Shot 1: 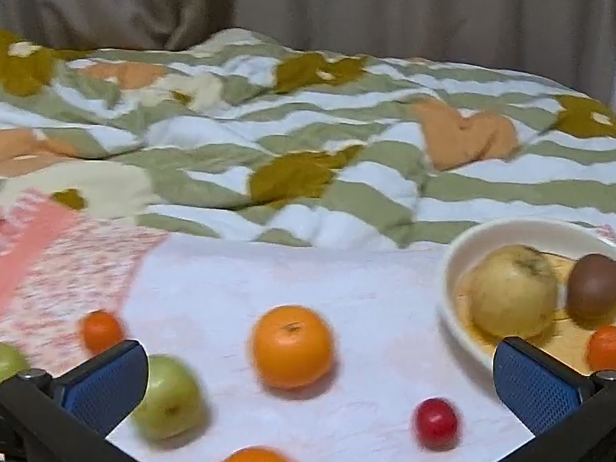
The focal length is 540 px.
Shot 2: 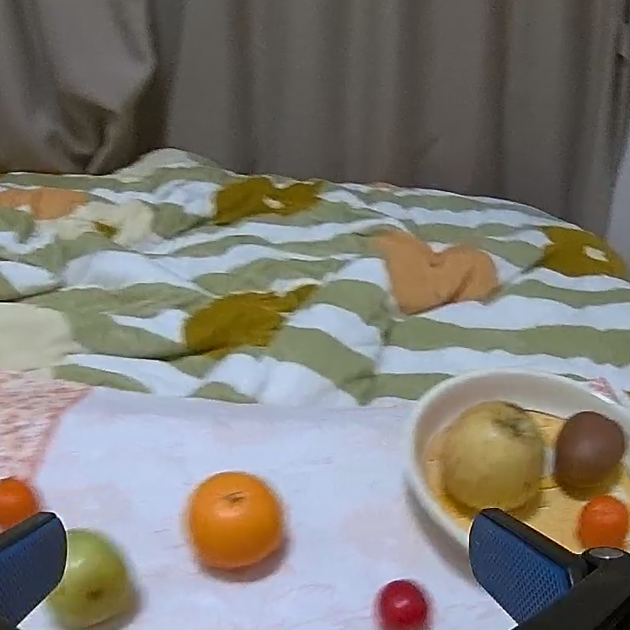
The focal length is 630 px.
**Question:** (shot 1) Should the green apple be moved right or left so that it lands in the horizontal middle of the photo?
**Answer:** right

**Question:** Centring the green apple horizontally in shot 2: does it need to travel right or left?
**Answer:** right

